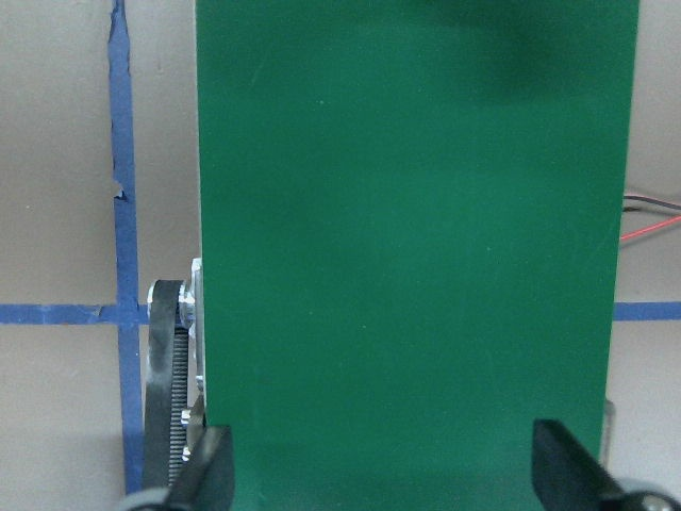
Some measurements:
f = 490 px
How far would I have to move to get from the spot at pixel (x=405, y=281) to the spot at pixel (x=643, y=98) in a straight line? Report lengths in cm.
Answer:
Roughly 17.1 cm in a straight line.
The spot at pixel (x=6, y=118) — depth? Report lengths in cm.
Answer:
Maybe 22.6 cm.
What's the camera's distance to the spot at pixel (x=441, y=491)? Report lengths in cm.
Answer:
The camera is 18.8 cm from the spot at pixel (x=441, y=491).
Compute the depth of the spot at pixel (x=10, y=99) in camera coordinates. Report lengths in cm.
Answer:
Roughly 22.5 cm from the viewpoint.
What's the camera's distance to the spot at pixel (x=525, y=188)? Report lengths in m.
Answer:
It's about 0.174 m away.
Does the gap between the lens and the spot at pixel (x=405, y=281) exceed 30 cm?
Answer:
no
